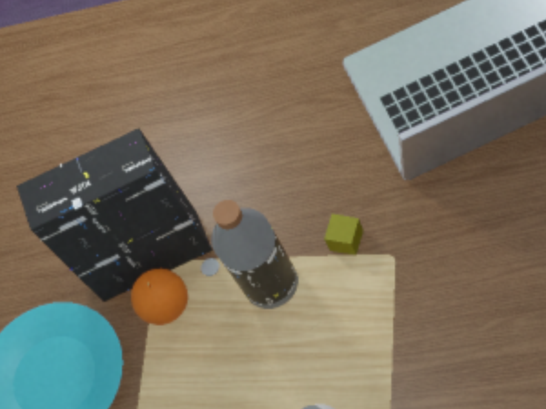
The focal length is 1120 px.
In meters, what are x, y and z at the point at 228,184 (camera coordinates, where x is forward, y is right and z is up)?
(1.470, -0.058, 0.026)

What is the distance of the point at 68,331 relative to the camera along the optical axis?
1421mm

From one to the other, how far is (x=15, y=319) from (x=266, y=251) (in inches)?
14.79

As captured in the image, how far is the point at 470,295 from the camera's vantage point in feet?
4.325

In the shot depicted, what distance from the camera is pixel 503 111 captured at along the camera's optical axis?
1292 mm

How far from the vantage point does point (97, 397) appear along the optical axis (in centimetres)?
136.6

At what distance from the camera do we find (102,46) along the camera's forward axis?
1.626 m

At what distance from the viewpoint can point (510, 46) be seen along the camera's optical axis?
4.740ft

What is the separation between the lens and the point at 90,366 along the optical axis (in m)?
1.395

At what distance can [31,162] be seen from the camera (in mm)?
1563

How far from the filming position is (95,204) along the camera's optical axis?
49.39 inches

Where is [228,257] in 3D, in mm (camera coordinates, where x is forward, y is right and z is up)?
(1253, -49, -59)

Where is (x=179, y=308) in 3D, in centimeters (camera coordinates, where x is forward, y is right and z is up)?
(136.2, -11.3, -12.6)
